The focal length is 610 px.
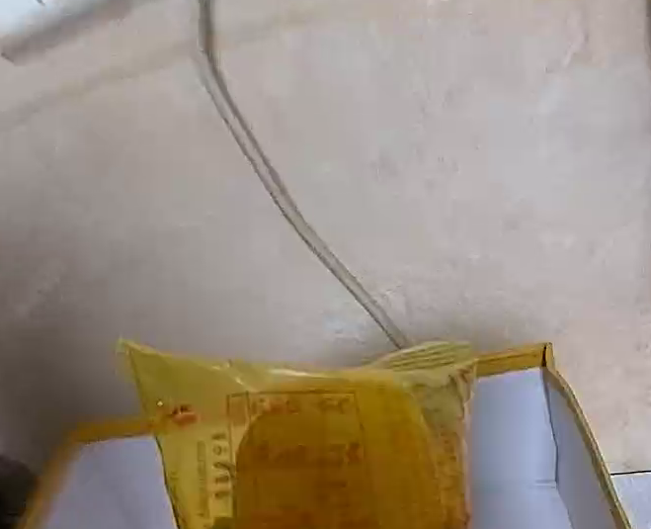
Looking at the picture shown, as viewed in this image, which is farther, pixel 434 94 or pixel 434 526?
pixel 434 94

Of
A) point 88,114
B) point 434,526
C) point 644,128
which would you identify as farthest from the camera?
point 88,114

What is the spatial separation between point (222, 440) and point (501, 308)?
10.54 inches

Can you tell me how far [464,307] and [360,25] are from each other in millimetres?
160

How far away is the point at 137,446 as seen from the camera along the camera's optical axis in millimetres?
376

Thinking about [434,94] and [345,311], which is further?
[345,311]

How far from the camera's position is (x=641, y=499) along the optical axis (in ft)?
1.12

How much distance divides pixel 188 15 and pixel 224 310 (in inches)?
6.69

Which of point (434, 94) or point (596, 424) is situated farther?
point (596, 424)

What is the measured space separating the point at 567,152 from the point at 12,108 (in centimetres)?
30.5

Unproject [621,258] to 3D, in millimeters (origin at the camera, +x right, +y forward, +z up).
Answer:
(159, 304, 9)

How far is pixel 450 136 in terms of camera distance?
0.29m

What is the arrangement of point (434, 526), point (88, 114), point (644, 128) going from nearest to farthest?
point (434, 526) → point (644, 128) → point (88, 114)

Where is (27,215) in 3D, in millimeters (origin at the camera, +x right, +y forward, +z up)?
(-184, 348, 37)

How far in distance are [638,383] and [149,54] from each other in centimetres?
33.5

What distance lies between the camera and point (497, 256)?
316 mm

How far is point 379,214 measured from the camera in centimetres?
31.7

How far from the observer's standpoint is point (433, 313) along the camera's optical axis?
33.6 cm

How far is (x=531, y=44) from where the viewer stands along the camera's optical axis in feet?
0.88

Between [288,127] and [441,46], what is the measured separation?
0.09 m

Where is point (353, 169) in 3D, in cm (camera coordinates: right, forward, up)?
(1.4, 30.9, 4.9)

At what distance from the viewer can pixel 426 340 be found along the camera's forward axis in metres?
0.34

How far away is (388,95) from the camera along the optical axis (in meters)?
0.29
